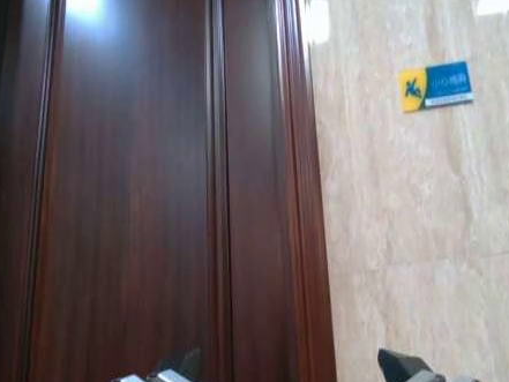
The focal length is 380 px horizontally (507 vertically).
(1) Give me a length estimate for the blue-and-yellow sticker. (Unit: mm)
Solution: 120 mm
